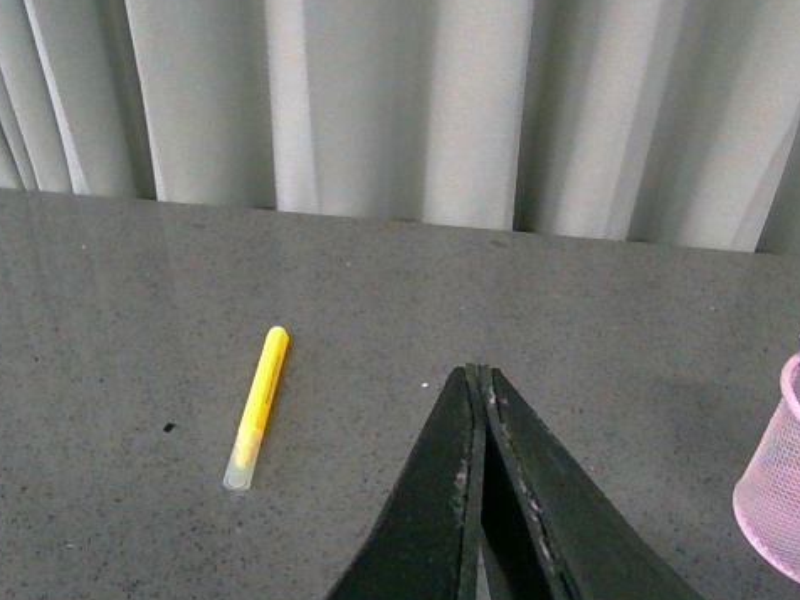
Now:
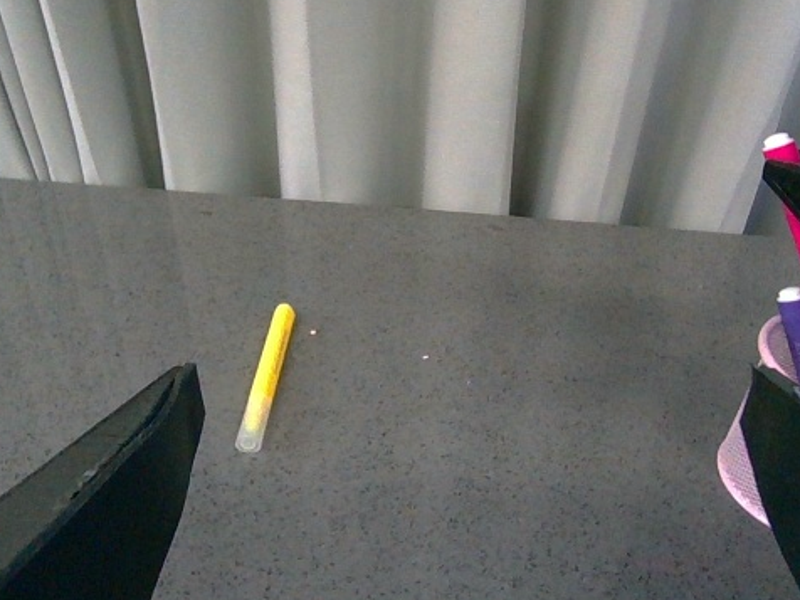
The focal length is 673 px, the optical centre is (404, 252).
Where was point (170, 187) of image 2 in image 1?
[162, 198]
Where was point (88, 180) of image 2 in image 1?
[77, 190]
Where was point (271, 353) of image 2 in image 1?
[263, 381]
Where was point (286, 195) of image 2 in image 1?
[281, 208]
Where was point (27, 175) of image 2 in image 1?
[14, 184]
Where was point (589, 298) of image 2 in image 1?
[596, 321]
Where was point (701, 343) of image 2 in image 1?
[714, 371]
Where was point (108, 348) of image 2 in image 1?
[92, 373]
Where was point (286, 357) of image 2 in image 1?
[279, 384]
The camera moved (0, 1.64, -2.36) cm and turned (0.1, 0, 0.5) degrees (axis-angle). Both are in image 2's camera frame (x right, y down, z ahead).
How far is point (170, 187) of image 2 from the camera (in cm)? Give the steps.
In image 1: (162, 198)
Lens distortion: small
Without the rotation = (162, 198) rotated by (-0.1, 0, -0.5) degrees = (162, 201)
Parallax in y = 201 - 187 = 14 px
Pixels from centre = 201 - 252 = -51 px
Depth = (focal length · move down - pixels from centre · move ahead) / parallax = (673 · 1.64 - (-51) · (-2.36)) / 14 = (1103.72 - 120.36) / 14 = 983.36 / 14 = 70.2 cm
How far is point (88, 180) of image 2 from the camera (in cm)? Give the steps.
In image 1: (77, 190)
Lens distortion: small
Without the rotation = (77, 190) rotated by (-0.1, 0, -0.5) degrees = (77, 194)
Parallax in y = 194 - 180 = 14 px
Pixels from centre = 194 - 252 = -58 px
Depth = (focal length · move down - pixels from centre · move ahead) / parallax = (673 · 1.64 - (-58) · (-2.36)) / 14 = (1103.72 - 136.88) / 14 = 966.84 / 14 = 69.1 cm
